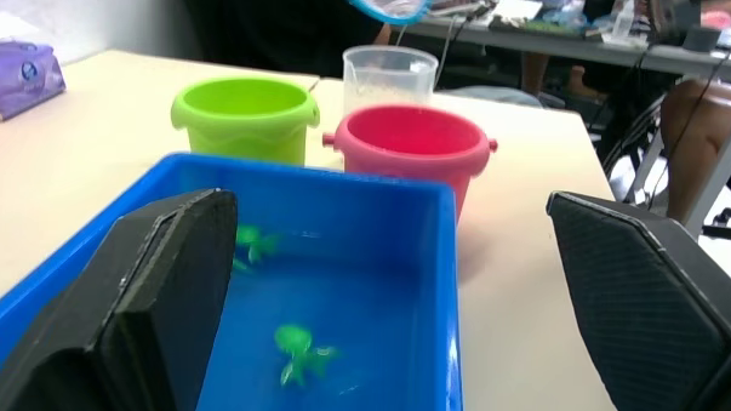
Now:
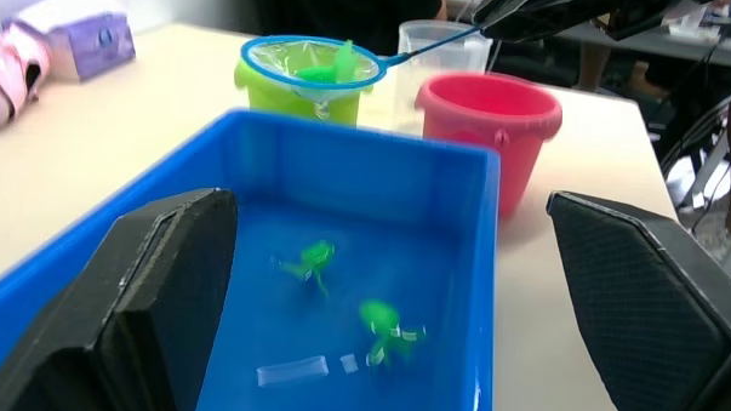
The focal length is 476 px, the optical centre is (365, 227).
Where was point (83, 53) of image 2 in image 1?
[4, 90]
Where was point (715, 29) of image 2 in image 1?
[643, 37]
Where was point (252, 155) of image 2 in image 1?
hidden
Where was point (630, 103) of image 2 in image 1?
[572, 113]
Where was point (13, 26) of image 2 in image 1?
out of view
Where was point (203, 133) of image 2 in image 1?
[138, 183]
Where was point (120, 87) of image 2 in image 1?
[50, 125]
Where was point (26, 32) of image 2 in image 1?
out of view
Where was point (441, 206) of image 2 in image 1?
[397, 242]
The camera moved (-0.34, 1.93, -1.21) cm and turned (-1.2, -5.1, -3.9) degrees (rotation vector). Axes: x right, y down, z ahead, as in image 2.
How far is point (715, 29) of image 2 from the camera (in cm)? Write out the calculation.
In image 1: (643, 37)
Lens distortion: too large to triangulate
Depth: about 100.4 cm
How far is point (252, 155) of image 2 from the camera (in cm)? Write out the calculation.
In image 1: hidden, so can't triangulate
Depth: about 33.5 cm
